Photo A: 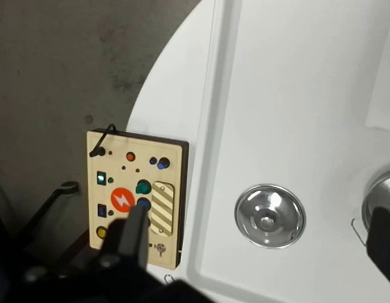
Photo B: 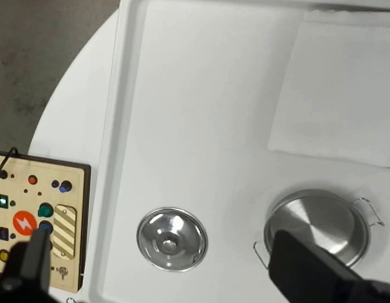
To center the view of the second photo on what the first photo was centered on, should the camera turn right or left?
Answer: Left
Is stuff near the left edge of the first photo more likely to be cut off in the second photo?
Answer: Yes
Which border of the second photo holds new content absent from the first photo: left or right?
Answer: Right
